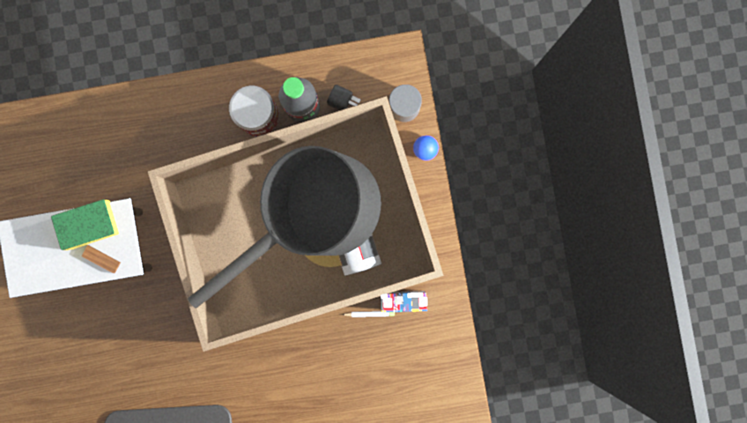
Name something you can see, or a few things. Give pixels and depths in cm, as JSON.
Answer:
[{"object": "box", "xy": [403, 301], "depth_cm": 186.2}, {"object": "block", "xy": [101, 259], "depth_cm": 178.3}]

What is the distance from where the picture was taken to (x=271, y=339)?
6.392 feet

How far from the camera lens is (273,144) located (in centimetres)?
185.7

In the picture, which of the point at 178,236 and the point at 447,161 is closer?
the point at 178,236

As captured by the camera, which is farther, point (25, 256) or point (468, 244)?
point (468, 244)

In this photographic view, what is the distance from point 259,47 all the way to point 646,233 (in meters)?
1.248

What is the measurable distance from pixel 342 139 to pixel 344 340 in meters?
0.350

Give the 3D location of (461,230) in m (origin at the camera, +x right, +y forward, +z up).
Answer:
(0.219, 2.794, -0.047)

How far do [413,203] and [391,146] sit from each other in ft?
0.618

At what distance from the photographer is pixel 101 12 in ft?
9.241

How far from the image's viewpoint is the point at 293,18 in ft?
9.235

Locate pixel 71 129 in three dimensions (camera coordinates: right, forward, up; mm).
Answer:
(-528, 1963, 144)

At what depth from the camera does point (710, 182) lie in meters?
2.797

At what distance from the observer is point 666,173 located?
110.16 inches

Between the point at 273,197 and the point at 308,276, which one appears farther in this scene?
the point at 308,276

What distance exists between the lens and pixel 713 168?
2798mm

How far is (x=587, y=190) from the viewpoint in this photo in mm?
2366

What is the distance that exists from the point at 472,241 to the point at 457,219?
0.065m
